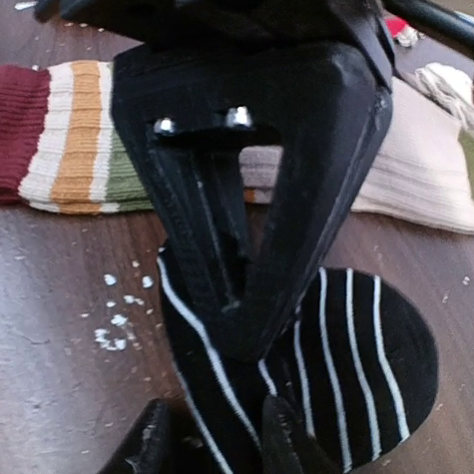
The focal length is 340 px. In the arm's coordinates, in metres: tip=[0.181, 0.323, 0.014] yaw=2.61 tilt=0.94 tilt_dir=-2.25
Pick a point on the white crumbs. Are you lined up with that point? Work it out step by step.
White crumbs: pixel (117, 319)
Where the gripper would land if lowered straight down: (216, 414)
Gap right in the image ≈ -0.032 m
Gap up in the image ≈ 0.030 m
Image right, in the arm's axes = (cos(yaw), sin(yaw)) = (cos(2.61), sin(2.61)) = (-0.862, 0.507)
Image up, in the arm's axes = (-sin(yaw), cos(yaw)) = (-0.507, -0.862)
Move = gap right · image right + gap up · image up = -0.032 · (-0.862, 0.507) + 0.030 · (-0.507, -0.862) = (0.012, -0.042) m
Goal = tip + move = (0.181, 0.323) + (0.012, -0.042) = (0.193, 0.281) m
Distance to move = √(0.012² + (-0.042)²) = 0.044 m
Lined up (within 0.02 m)? 0.044 ≥ 0.02, so no
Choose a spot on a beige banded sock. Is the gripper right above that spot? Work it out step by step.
Beige banded sock: pixel (47, 135)
Where the gripper would land if lowered straight down: (216, 414)
Gap right in the image ≈ -0.071 m
Gap up in the image ≈ 0.101 m
Image right, in the arm's axes = (cos(yaw), sin(yaw)) = (cos(2.61), sin(2.61)) = (-0.862, 0.507)
Image up, in the arm's axes = (-sin(yaw), cos(yaw)) = (-0.507, -0.862)
Move = gap right · image right + gap up · image up = -0.071 · (-0.862, 0.507) + 0.101 · (-0.507, -0.862) = (0.010, -0.123) m
Goal = tip + move = (0.181, 0.323) + (0.010, -0.123) = (0.191, 0.200) m
Distance to move = √(0.010² + (-0.123)²) = 0.123 m
Lined up (within 0.02 m)? 0.123 ≥ 0.02, so no
